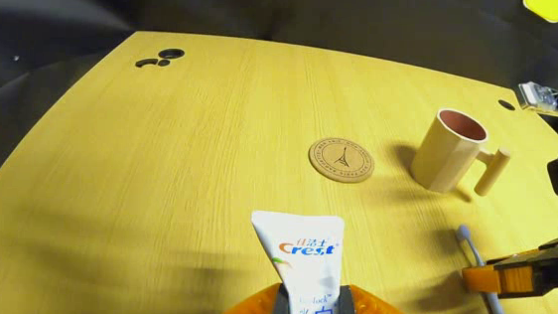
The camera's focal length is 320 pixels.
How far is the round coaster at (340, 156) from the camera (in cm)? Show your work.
Actual size ~ 8.9 cm
Opposite edges: (309, 152), (373, 167)
Apparent size = sqrt((373 - 309)**2 + (167 - 152)**2) = 66 px
Distance from the camera = focal length * actual size / apparent size = 320 * 8.9 / 66 = 43.2 cm
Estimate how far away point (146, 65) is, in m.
0.520
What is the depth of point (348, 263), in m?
0.299
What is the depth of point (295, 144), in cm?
43.3
